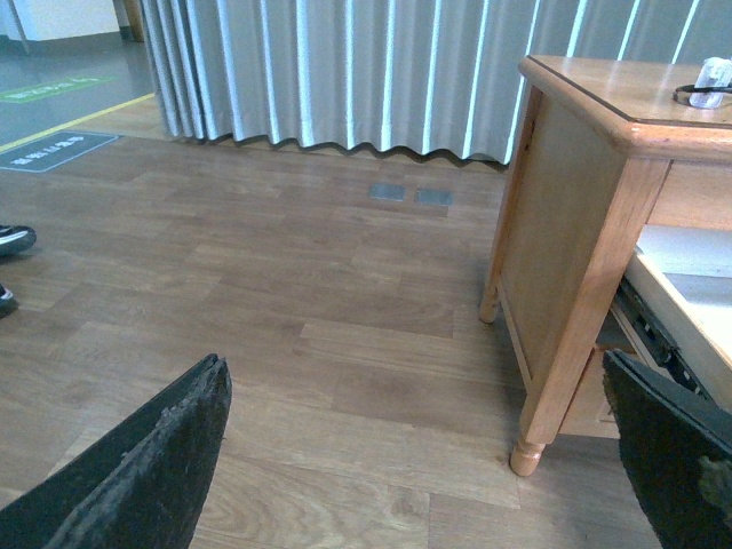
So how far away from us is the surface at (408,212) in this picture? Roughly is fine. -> about 1.5 m
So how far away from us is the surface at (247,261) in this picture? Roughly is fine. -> about 1.2 m
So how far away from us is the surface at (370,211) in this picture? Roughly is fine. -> about 1.5 m
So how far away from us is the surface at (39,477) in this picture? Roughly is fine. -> about 0.7 m
